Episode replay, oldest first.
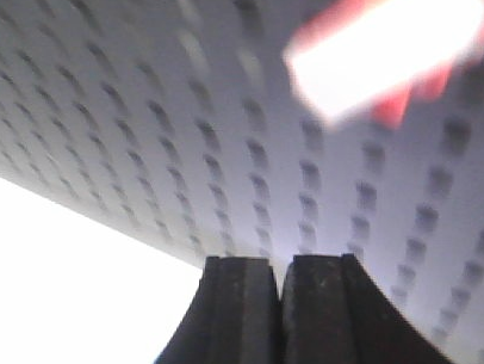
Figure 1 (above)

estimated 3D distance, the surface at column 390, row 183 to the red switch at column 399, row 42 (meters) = 0.062
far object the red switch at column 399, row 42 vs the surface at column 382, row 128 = surface at column 382, row 128
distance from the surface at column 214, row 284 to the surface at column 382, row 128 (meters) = 0.073
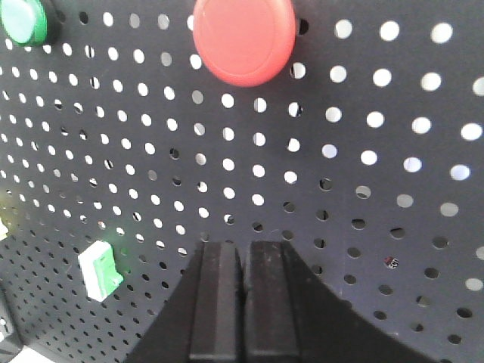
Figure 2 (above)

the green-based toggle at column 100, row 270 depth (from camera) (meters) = 0.251
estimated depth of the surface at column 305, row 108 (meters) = 0.166
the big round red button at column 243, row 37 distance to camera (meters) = 0.143
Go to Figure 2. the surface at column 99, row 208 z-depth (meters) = 0.254
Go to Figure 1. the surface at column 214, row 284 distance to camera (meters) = 0.098
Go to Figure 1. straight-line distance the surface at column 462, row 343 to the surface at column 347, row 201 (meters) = 0.075
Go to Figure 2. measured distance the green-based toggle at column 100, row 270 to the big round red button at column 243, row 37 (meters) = 0.186
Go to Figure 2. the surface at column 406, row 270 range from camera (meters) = 0.174
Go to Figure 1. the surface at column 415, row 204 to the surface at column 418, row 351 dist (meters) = 0.091
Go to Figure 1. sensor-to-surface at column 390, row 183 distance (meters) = 0.163
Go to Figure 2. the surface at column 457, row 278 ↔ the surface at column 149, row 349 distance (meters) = 0.149
